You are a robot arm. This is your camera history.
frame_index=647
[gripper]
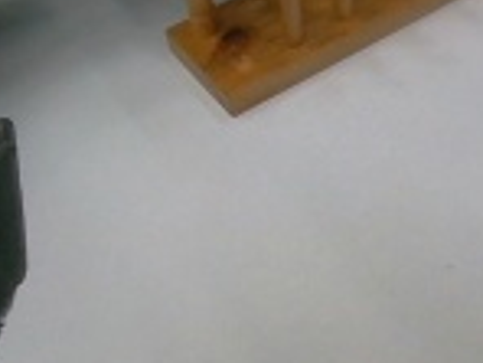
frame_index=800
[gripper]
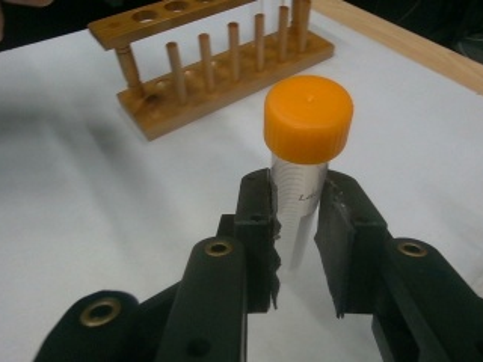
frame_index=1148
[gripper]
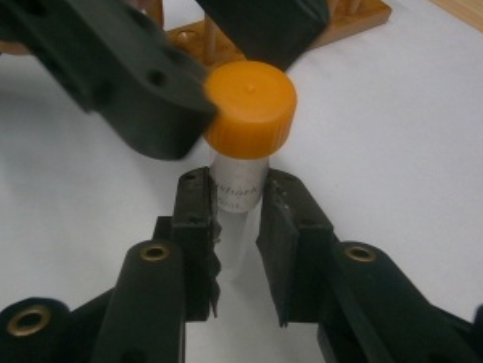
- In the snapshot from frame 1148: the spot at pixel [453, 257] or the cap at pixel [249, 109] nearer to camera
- The cap at pixel [249, 109].
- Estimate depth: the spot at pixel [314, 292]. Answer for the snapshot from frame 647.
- 266 mm.
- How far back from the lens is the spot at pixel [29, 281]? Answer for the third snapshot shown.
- 187 mm.
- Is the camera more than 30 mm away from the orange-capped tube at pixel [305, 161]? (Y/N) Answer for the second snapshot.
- Y.
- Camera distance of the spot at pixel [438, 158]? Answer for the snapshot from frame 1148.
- 267 mm.
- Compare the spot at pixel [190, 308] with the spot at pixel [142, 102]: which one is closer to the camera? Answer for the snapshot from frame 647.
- The spot at pixel [190, 308].
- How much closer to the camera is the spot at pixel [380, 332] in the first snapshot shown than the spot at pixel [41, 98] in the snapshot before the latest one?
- 101 mm.
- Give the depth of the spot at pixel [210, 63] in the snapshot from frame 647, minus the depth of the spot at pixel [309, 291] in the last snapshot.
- 262 mm.
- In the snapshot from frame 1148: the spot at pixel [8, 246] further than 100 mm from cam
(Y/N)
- Y.
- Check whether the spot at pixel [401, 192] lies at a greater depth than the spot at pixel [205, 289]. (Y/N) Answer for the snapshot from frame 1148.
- Y.
